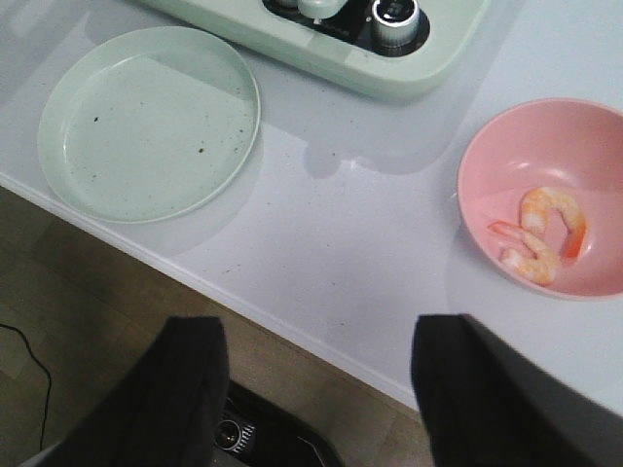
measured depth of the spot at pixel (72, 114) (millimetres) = 420
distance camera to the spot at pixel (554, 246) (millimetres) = 333
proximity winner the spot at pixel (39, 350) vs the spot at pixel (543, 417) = spot at pixel (543, 417)
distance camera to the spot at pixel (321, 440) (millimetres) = 1002
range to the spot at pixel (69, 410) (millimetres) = 1099
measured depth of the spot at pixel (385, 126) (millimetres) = 390
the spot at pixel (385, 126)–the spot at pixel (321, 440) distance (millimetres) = 810
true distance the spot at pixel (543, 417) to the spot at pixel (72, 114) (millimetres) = 441
